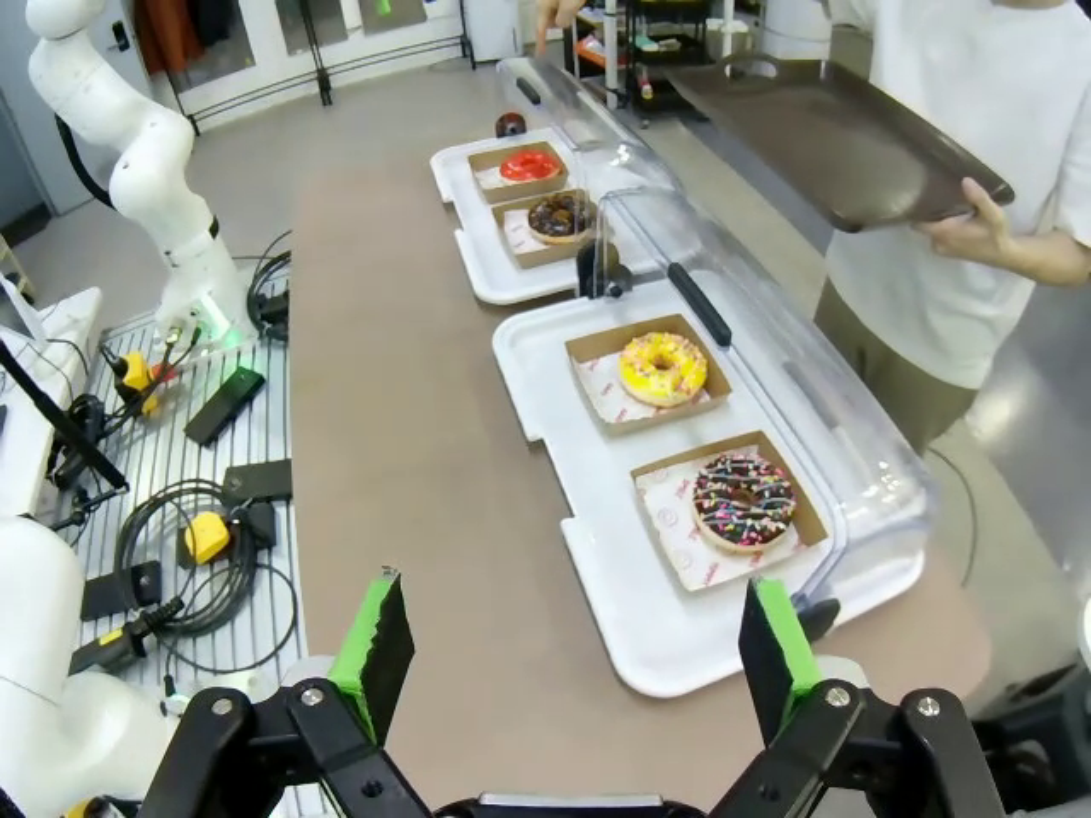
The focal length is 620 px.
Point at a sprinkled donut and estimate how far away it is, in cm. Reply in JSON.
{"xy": [744, 498], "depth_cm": 52.6}
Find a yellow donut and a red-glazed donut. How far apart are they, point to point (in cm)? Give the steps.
Yellow donut: pixel (665, 367), depth ≈ 65.3 cm
Red-glazed donut: pixel (529, 166), depth ≈ 93.4 cm
Gap in the image plane ≈ 38.5 cm
Depth gap = 93.4 − 65.3 = 28.1 cm
Straight-line distance = √(gap in the image plane² + depth gap²) = √(38.5² + 28.1²) = 47.7 cm
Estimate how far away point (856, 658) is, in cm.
46.5
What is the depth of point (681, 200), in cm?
61.2
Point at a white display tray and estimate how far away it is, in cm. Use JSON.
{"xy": [669, 638], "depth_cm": 48.6}
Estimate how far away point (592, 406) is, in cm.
62.9
